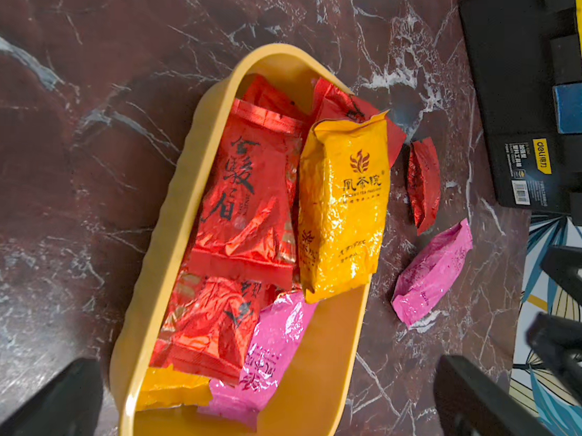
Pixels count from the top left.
To line the gripper up with the orange-yellow tea bag at (x=343, y=157), it should move 0.044 metres to the right and 0.003 metres up.
The depth of the orange-yellow tea bag at (x=343, y=157) is 0.202 metres.
The estimated depth of the pink sachet at (x=432, y=271) from the camera is 0.404 metres.
The camera sees the red sachet at (x=424, y=166) at a depth of 0.406 metres.
